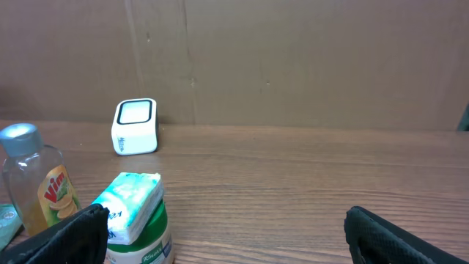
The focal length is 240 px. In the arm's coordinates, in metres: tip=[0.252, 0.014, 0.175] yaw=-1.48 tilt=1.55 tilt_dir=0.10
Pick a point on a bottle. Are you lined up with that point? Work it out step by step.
Bottle: at (37, 180)
Where the gripper would land if it went straight down: below the picture
Offset right in the picture ≈ -0.212 m
Offset up in the picture ≈ 0.131 m
Picture right, in the arm's axes = (cos(yaw), sin(yaw)) = (cos(-1.48), sin(-1.48)) = (0.091, -0.996)
Picture up, in the arm's axes = (-sin(yaw), cos(yaw)) = (0.996, 0.091)
Move = offset right · picture right + offset up · picture up = -0.212 · (0.091, -0.996) + 0.131 · (0.996, 0.091) = (0.111, 0.223) m
Goal = tip + move = (0.252, 0.014) + (0.111, 0.223) = (0.363, 0.237) m
Distance to move = √(0.111² + 0.223²) = 0.249 m
Lined up (within 0.02 m)? 0.249 ≥ 0.02, so no
